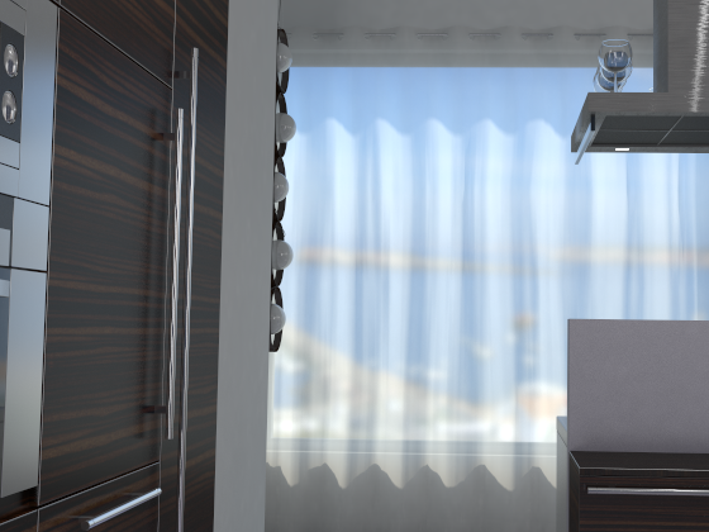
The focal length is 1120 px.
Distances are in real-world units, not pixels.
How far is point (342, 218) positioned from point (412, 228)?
438 mm

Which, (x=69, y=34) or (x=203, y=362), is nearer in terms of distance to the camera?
(x=69, y=34)

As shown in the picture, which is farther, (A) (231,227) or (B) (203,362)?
(A) (231,227)

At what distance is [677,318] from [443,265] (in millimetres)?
1442

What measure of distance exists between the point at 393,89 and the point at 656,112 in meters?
3.20

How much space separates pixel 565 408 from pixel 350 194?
1.83 meters

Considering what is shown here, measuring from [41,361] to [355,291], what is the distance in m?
4.61

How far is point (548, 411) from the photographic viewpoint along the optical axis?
21.9 ft

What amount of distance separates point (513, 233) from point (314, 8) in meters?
1.90

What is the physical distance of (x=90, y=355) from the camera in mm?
2526

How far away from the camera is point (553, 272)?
670 cm

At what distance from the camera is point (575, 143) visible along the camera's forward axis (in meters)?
4.57

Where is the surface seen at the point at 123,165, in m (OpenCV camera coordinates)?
(-0.55, -0.24, 2.72)

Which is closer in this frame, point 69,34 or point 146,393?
point 69,34

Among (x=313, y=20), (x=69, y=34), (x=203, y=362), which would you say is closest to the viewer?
(x=69, y=34)

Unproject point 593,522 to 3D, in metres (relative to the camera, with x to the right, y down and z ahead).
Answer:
(0.71, 0.76, 3.29)

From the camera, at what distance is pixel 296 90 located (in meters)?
6.96

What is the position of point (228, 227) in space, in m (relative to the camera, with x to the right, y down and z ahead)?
(-0.44, -0.14, 4.02)

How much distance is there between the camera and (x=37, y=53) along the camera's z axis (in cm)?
221

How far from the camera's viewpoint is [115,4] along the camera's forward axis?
8.68ft

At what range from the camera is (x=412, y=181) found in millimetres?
6835

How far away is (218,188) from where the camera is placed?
143 inches

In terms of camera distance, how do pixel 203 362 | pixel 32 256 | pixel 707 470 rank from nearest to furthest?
pixel 32 256 < pixel 707 470 < pixel 203 362
